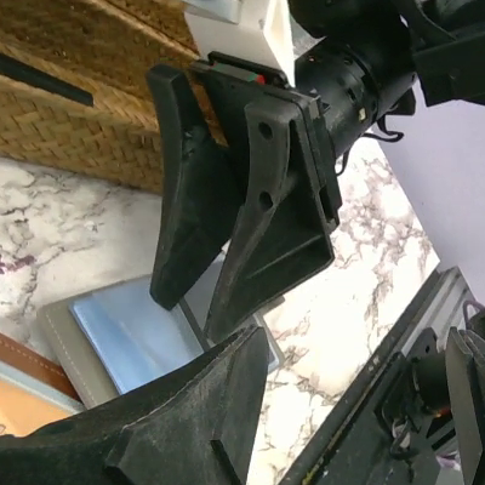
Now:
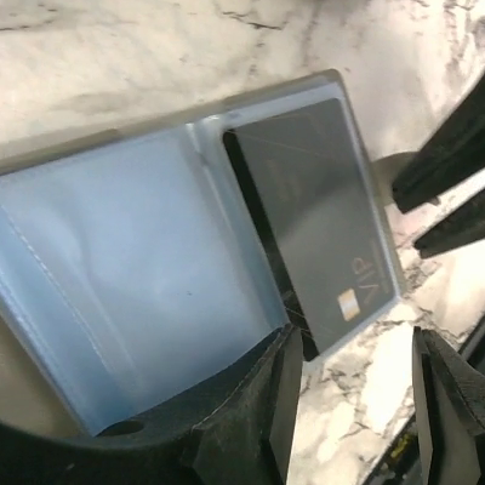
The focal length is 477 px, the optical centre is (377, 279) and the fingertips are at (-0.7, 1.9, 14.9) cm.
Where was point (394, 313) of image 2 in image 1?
[281, 377]
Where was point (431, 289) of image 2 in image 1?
[305, 364]
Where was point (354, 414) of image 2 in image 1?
[264, 436]
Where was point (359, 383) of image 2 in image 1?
[264, 418]
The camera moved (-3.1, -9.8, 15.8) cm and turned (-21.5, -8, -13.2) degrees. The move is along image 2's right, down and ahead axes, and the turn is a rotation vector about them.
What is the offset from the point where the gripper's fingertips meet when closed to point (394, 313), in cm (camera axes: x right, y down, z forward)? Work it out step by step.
In image 1: (281, 377)
Lens distortion: small
Corrected for the turn = (281, 377) rotated by (21.5, 8, 13.2) degrees = (350, 180)
Shift in y = 180 − 313 = -133 px
Pixels from centre = 180 − 279 = -99 px
Depth = (focal length × move down − pixels from centre × move ahead) / shift = (477 × (-9.8) − (-99) × 15.8) / (-133) = (-4674.6 − (-1564.2)) / (-133) = -3110.4 / (-133) = 23.4 cm
Right of the camera = (x − centre x) × depth / focal length = (394 − 377) × 23.4 / 477 = 0.8 cm
Down from the camera = (y − centre y) × depth / focal length = (313 − 279) × 23.4 / 477 = 1.7 cm
Offset = (right, down, depth) − fingertips = (0.8, 1.7, 23.4) − (-0.7, 1.9, 14.9) = (1.5, -0.2, 8.5) cm
Between the fingers? no
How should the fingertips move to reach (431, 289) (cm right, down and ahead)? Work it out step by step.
In image 1: (305, 364)
Lens distortion: small
Corrected for the turn = (305, 364) rotated by (21.5, 8, 13.2) degrees = (375, 173)
Shift in y = 173 − 289 = -116 px
Pixels from centre = 173 − 279 = -106 px
Depth = (focal length × move down − pixels from centre × move ahead) / shift = (477 × (-9.8) − (-106) × 15.8) / (-116) = (-4674.6 − (-1674.8)) / (-116) = -2999.8 / (-116) = 25.9 cm
Right of the camera = (x − centre x) × depth / focal length = (431 − 377) × 25.9 / 477 = 2.9 cm
Down from the camera = (y − centre y) × depth / focal length = (289 − 279) × 25.9 / 477 = 0.5 cm
Offset = (right, down, depth) − fingertips = (2.9, 0.5, 25.9) − (-0.7, 1.9, 14.9) = (3.6, -1.4, 11.0) cm
Between the fingers? no
